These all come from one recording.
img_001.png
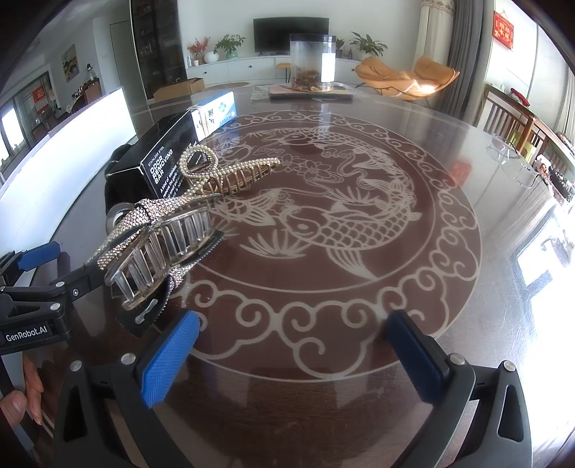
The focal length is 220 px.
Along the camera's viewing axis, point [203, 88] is two hundred thirteen centimetres out.
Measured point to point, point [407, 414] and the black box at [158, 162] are twenty-two centimetres apart.
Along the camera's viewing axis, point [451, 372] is six centimetres out.
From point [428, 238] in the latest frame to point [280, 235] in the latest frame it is eleven centimetres.
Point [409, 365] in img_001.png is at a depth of eight centimetres.
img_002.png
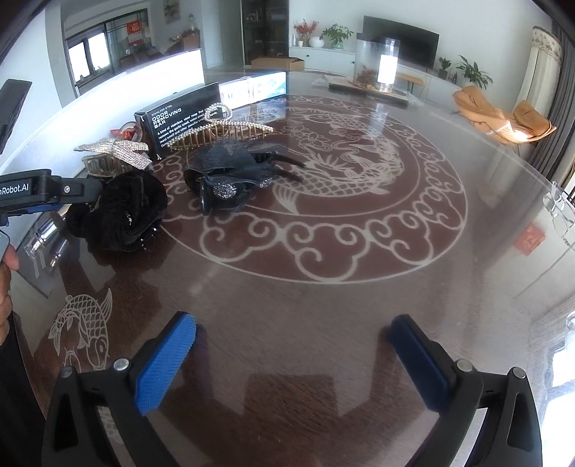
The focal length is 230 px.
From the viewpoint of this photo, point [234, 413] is eight centimetres away.
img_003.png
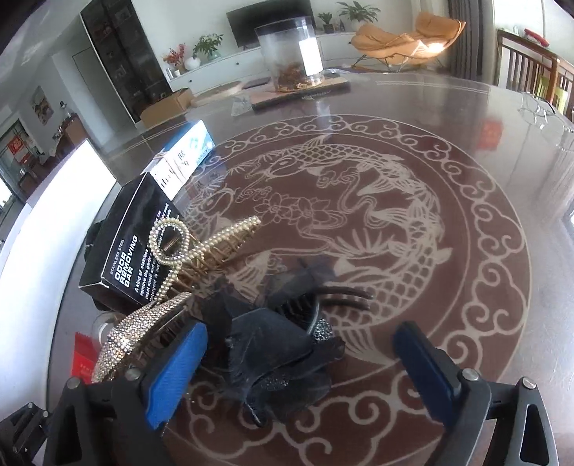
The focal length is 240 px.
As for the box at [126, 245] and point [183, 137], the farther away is point [183, 137].
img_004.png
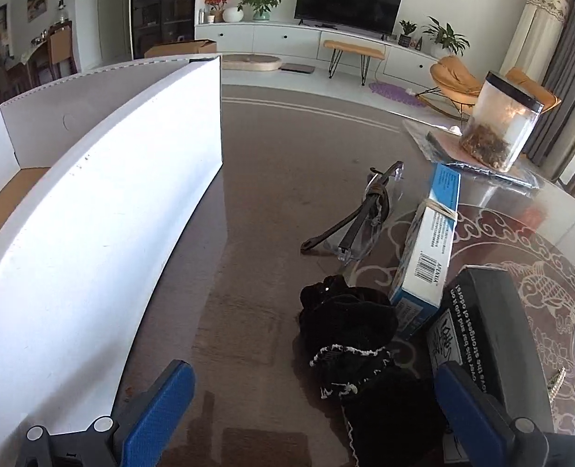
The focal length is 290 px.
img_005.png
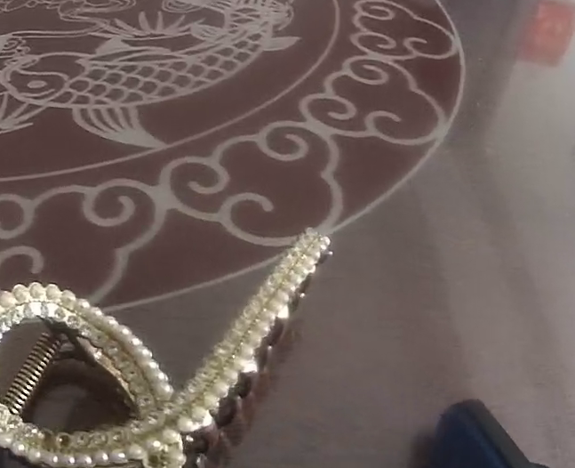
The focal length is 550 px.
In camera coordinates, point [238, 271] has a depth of fourteen centimetres.
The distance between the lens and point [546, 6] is twenty-eight centimetres.
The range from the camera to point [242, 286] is fourteen centimetres.
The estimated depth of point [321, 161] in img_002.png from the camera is twenty centimetres.
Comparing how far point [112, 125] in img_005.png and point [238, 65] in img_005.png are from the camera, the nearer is point [112, 125] in img_005.png.
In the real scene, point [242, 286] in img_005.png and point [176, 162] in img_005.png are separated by five centimetres, point to point.
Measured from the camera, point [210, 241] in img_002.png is fifteen centimetres away.
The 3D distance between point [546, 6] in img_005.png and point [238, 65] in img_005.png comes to twenty centimetres.
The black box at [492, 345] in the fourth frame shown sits nine centimetres from the camera.
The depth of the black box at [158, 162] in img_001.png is thirteen centimetres.
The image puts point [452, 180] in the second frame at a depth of twenty centimetres.
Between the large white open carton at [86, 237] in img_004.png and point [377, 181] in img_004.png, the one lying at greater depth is point [377, 181] in img_004.png.
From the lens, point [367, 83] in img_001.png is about one hundred thirty-nine centimetres away.
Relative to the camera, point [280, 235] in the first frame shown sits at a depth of fifteen centimetres.
